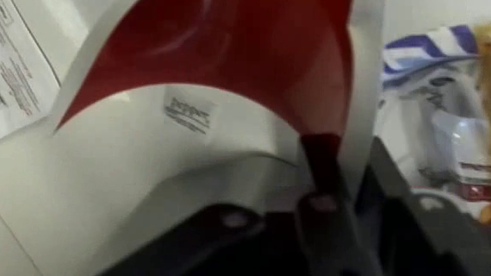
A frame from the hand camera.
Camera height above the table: 25.7 cm
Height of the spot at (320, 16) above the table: 10.1 cm
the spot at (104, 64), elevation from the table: 10.5 cm
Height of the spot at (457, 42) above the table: 3.5 cm
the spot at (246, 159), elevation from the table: 0.0 cm
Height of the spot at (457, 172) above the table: 2.6 cm
